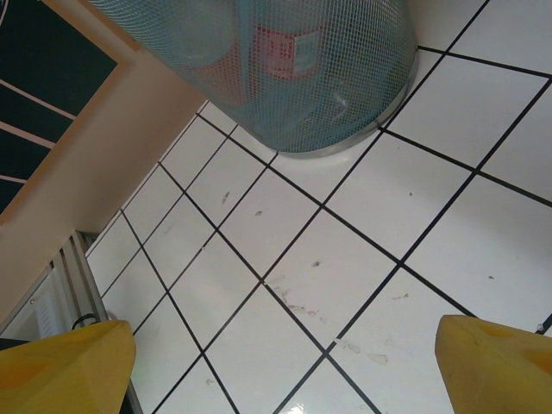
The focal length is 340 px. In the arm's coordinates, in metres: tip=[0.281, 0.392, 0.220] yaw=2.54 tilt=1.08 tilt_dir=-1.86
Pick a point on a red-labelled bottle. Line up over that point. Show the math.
Red-labelled bottle: at (285, 43)
Spot straight below the gripper: (426, 381)
Gap right in the picture ≈ -0.023 m
Gap up in the picture ≈ 0.217 m
Picture right, in the arm's axes = (cos(yaw), sin(yaw)) = (cos(2.54), sin(2.54)) = (-0.824, 0.566)
Picture up, in the arm's axes = (-sin(yaw), cos(yaw)) = (-0.566, -0.824)
Move = gap right × picture right + gap up × picture up = -0.023 × (-0.824, 0.566) + 0.217 × (-0.566, -0.824) = (-0.104, -0.192) m
Target = tip + move = (0.281, 0.392) + (-0.104, -0.192) = (0.177, 0.200) m
Length of the move = √((-0.104)² + (-0.192)²) = 0.218 m
Lined up to begin with (within 0.02 m)? 0.218 ≥ 0.02, so no
